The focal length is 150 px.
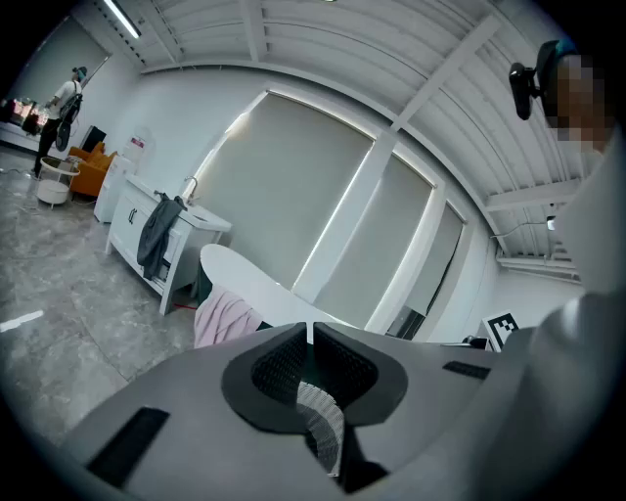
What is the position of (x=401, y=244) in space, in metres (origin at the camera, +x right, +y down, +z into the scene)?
(1.055, -0.070, 1.543)

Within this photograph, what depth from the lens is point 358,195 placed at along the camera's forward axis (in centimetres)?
135.7

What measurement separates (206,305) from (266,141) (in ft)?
5.445

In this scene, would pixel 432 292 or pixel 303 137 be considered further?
pixel 432 292

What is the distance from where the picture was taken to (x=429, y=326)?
148.6cm

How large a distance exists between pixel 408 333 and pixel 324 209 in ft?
6.664

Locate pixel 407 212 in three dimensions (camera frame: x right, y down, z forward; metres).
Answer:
(1.145, -0.440, 1.526)

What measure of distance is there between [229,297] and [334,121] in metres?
2.014

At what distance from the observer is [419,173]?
4.932 ft

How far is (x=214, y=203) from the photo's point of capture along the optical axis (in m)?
1.355

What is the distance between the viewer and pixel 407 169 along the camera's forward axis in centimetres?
149.2

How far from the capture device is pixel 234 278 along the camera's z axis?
42.01 inches

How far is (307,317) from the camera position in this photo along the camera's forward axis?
4.135 ft

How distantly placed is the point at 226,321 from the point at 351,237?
117.5 cm

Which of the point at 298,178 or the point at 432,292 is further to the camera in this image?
the point at 432,292

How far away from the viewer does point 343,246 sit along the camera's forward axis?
4.417ft

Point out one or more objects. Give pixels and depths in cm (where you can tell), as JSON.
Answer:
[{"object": "pink cloth", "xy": [224, 319], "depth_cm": 54.0}, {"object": "person", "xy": [64, 103]}]
